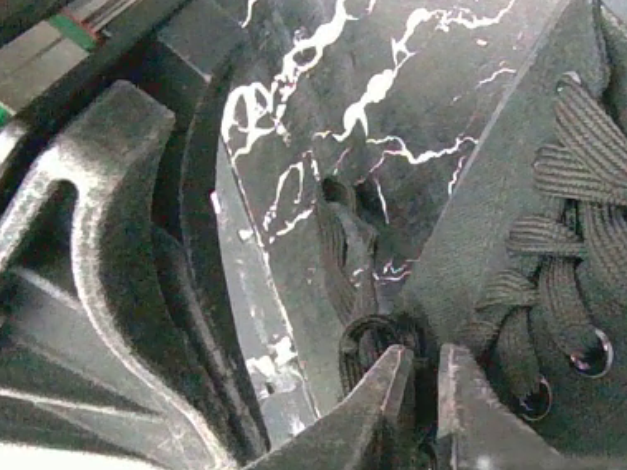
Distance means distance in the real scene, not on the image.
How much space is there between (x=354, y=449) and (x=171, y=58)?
81mm

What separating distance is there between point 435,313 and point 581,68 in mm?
68

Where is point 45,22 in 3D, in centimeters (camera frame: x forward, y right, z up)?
(12.1, -4.0, 3.2)

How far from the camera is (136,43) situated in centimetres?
13.1

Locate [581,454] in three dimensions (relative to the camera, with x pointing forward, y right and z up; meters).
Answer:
(0.138, 0.055, -0.045)

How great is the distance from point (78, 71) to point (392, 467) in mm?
76

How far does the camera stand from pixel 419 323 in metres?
0.18

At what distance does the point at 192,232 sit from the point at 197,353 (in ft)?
0.10

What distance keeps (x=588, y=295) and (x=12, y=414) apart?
0.434 feet

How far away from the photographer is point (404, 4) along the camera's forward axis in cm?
23.4

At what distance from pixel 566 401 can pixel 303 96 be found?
0.577 ft

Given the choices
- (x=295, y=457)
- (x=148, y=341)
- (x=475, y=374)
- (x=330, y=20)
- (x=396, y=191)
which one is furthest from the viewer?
(x=330, y=20)

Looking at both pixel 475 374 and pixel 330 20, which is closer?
pixel 475 374

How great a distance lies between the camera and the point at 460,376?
0.12 m

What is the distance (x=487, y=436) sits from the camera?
88mm

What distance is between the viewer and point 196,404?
0.546 feet

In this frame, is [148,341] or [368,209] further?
[368,209]

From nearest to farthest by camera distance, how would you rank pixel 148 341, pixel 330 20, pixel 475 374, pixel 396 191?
pixel 475 374
pixel 148 341
pixel 396 191
pixel 330 20

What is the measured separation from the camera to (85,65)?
4.74 inches

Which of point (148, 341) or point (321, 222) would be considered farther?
point (321, 222)

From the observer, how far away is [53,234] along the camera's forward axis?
137 mm

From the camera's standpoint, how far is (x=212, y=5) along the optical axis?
5.70 inches

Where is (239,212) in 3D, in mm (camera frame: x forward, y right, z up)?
(321, -30, 9)
